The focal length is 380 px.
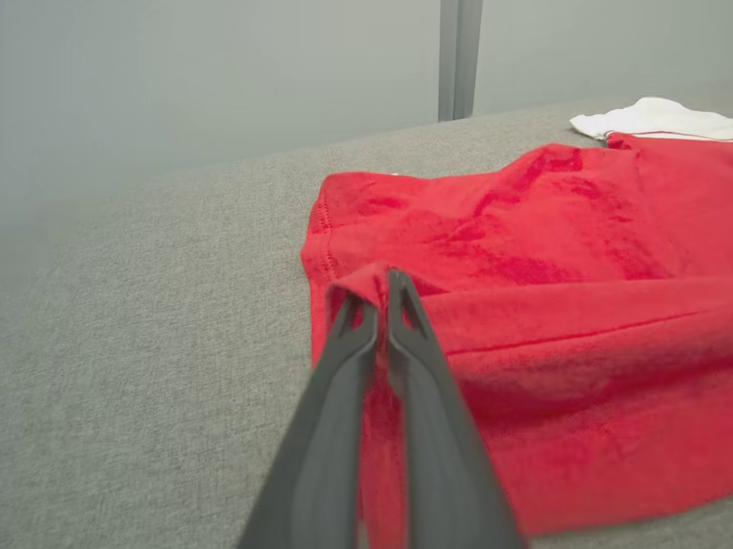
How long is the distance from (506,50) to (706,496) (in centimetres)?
71.1

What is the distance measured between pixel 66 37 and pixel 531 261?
669 mm

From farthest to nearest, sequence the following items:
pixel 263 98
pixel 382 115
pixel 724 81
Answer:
pixel 382 115 > pixel 263 98 > pixel 724 81

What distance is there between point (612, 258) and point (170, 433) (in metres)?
0.24

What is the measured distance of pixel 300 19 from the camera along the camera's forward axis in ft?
1.77

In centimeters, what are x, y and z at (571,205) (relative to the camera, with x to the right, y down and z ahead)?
(13.1, -4.4, 23.1)

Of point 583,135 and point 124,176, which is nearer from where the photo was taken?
point 583,135

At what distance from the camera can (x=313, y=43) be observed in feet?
1.85

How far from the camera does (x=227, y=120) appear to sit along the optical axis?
0.61 meters

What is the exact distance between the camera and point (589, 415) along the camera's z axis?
14.3 centimetres

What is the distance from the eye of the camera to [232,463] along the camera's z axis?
0.508ft

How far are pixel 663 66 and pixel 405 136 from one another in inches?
28.64

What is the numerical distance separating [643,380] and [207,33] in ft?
2.13

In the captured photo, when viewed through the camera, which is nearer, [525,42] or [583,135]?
[583,135]

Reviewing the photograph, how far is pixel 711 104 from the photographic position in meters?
0.36

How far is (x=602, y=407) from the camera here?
0.14 m

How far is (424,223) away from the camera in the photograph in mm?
221

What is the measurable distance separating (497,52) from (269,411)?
27.94 inches

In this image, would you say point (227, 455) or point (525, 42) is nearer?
point (227, 455)

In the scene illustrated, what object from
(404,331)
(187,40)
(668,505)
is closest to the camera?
(404,331)

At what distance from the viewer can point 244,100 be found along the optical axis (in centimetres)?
59.7

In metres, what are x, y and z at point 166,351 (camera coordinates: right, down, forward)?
(-0.105, 0.040, 0.197)

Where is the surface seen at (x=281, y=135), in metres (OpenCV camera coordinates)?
(-0.148, -0.247, 0.646)
